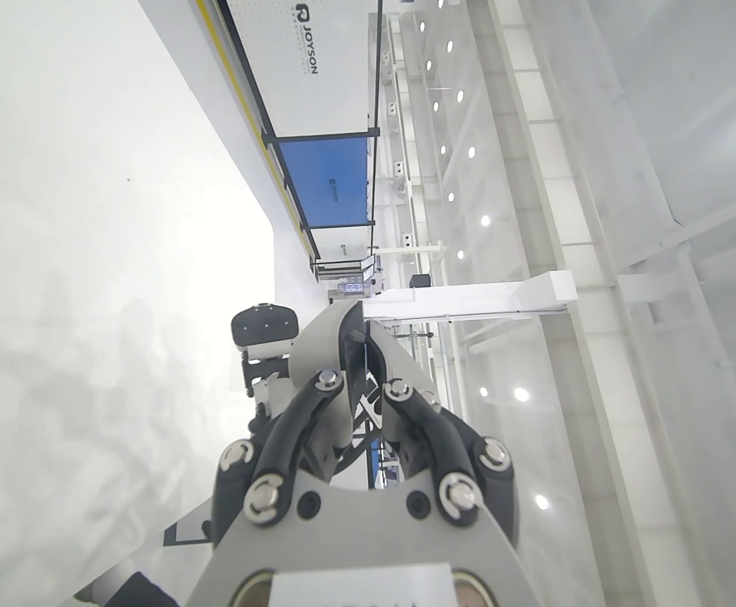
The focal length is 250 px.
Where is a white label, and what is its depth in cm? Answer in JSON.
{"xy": [415, 584], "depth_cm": 4.8}
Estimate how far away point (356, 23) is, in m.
1.387
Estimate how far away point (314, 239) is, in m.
3.119
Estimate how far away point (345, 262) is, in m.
3.649
